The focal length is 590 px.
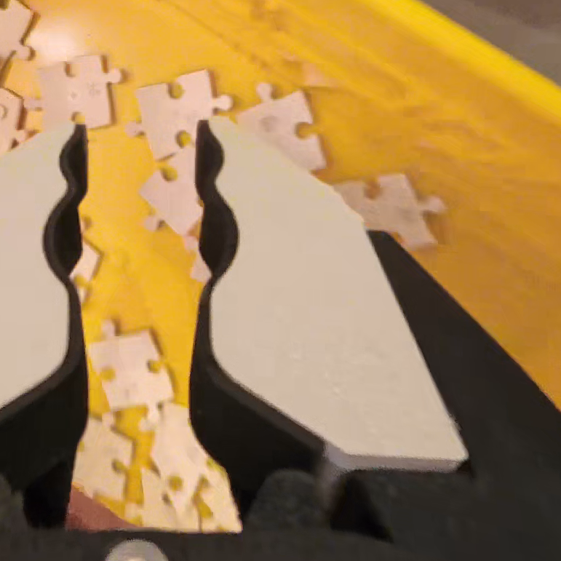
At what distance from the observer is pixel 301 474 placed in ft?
0.217

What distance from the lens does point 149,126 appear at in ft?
0.676

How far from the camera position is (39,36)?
19.9 cm

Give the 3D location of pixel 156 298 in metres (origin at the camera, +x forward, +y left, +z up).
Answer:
(0.223, 0.050, -0.006)

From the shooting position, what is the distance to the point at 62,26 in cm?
19.8

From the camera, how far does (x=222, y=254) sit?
98mm

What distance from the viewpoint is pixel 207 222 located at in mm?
101

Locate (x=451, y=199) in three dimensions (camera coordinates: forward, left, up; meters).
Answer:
(0.215, -0.053, 0.030)

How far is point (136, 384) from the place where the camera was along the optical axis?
22.9cm

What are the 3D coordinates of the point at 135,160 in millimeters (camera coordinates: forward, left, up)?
(211, 56, 46)

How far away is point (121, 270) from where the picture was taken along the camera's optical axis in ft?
0.724

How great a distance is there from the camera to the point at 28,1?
196mm
